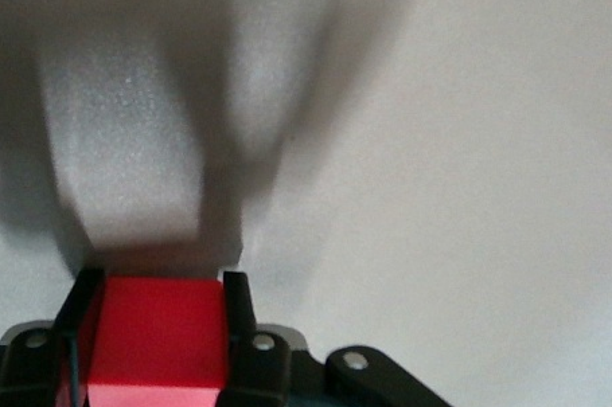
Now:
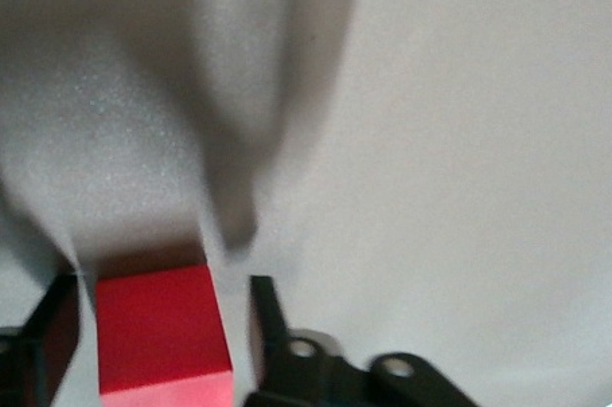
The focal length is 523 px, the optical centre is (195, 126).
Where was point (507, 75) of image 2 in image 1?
[463, 177]
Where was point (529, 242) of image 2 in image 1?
[479, 317]
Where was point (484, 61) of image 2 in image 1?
[443, 164]
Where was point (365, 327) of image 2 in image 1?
hidden
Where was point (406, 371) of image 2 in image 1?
on the gripper
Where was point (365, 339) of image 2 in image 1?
hidden
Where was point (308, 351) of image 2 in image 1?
on the gripper
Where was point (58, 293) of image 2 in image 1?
on the gripper
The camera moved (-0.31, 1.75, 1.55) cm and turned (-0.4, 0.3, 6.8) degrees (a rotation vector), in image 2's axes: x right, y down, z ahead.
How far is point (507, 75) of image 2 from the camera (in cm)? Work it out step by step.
In image 1: (463, 177)
Lens distortion: small
With the camera's turn undone = (463, 177) rotated by (0.4, -0.3, -6.8) degrees = (463, 141)
Shift in y = 141 - 75 = 66 px
Pixels from centre = 141 - 126 = 15 px
Depth = (focal length * move down - pixels from centre * move ahead) / shift = (523 * 1.75 - 15 * 1.55) / 66 = (915.25 - 23.25) / 66 = 892 / 66 = 13.5 cm
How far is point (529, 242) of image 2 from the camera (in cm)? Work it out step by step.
In image 1: (479, 317)
Lens distortion: small
With the camera's turn undone = (479, 317) rotated by (0.4, -0.3, -6.8) degrees = (495, 278)
Shift in y = 278 - 242 = 36 px
Pixels from centre = 278 - 126 = 152 px
Depth = (focal length * move down - pixels from centre * move ahead) / shift = (523 * 1.75 - 152 * 1.55) / 36 = (915.25 - 235.6) / 36 = 679.65 / 36 = 18.9 cm
